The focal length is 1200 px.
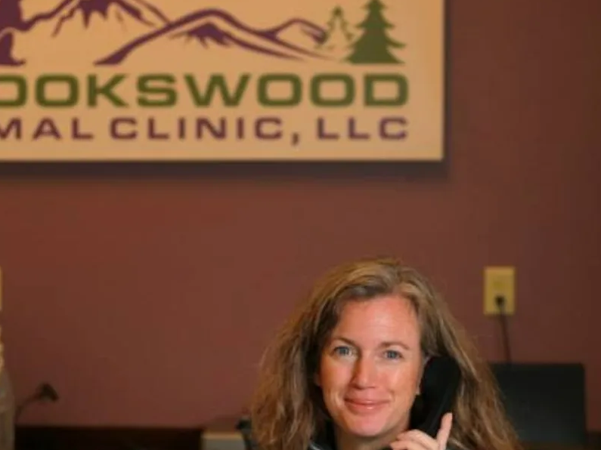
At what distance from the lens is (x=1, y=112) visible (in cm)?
309

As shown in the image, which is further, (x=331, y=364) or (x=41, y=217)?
(x=41, y=217)

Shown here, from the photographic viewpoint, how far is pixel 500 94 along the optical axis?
3099 millimetres

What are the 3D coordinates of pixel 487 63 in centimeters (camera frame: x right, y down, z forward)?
(48, -41, 310)

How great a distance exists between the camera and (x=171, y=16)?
10.1 feet

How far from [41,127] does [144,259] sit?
0.44 metres

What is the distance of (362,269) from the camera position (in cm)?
177

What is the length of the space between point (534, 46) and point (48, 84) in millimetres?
1256

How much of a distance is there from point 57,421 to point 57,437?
0.04m

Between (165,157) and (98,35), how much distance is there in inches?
14.1

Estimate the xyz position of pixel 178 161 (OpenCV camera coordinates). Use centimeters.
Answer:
(-32, -17, 311)

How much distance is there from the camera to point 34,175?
3.16 meters

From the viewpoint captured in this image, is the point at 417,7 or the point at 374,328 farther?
the point at 417,7

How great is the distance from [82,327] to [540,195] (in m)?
1.25

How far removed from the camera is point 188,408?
10.4 ft

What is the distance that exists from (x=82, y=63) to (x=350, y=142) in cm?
72

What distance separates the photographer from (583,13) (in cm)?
308

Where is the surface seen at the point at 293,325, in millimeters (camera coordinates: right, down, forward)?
(-10, 152, 1805)

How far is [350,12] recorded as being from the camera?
10.0 feet

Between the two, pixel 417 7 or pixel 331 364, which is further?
pixel 417 7

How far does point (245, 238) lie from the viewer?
316 cm
